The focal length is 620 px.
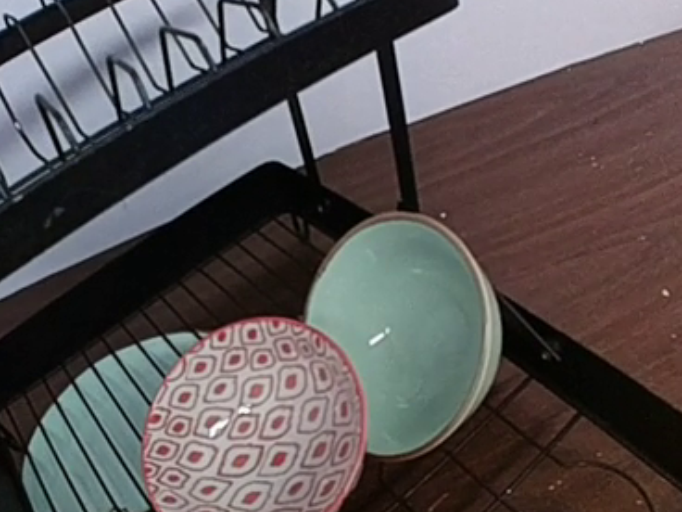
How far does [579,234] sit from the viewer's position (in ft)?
1.427

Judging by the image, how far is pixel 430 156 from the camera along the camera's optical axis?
0.538 m

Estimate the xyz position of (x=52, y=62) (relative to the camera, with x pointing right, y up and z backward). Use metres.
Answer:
(-0.220, 0.154, -0.433)

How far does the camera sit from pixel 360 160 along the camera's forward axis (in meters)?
0.554

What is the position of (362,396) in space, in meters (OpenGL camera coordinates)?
(0.010, -0.062, -0.272)

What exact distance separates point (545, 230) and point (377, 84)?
208mm

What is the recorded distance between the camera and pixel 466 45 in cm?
56.0

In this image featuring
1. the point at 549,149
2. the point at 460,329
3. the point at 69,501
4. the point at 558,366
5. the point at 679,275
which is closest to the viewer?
the point at 460,329

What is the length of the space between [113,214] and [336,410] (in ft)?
1.125

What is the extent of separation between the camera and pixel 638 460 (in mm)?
302

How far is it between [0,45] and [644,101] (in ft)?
1.760

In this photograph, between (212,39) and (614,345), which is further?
(212,39)

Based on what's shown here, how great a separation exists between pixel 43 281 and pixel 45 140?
0.140 metres

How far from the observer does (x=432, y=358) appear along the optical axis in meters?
0.289

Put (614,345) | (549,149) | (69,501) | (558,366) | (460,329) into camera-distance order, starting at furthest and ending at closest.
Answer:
(549,149) > (614,345) > (69,501) > (558,366) > (460,329)

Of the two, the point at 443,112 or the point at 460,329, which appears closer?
the point at 460,329

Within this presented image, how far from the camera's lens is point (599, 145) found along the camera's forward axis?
50.6cm

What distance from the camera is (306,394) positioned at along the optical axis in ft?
0.951

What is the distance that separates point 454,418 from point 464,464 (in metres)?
0.062

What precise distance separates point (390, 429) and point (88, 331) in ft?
0.789

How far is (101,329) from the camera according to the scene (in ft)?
1.382

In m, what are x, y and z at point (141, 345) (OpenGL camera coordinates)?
(-0.136, -0.061, -0.408)

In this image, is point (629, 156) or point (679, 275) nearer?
point (679, 275)
